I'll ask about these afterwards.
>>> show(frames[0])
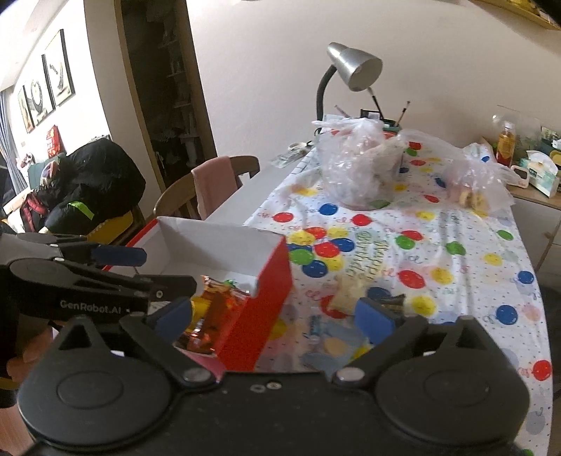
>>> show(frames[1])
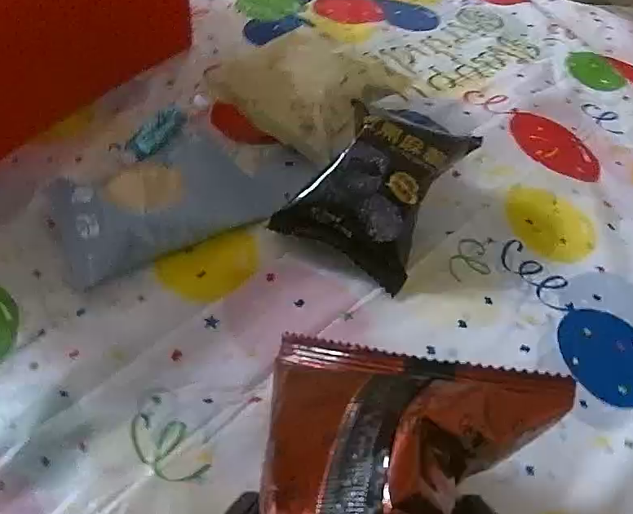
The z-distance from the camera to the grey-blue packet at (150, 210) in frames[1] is 229mm.
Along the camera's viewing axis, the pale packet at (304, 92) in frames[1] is 248mm out.
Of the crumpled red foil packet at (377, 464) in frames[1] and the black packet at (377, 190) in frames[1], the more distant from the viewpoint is the black packet.
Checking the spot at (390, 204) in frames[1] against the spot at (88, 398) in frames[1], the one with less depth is the spot at (88, 398) in frames[1].
